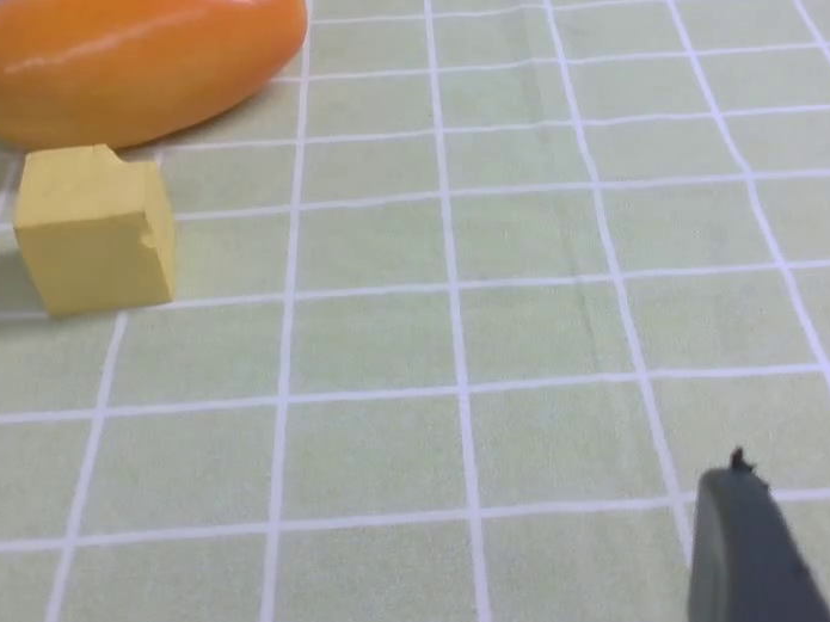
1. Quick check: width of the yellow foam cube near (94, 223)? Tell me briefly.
Looks like 43 millimetres.
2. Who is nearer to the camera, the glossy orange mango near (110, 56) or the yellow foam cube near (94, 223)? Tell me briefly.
The closer one is the yellow foam cube.
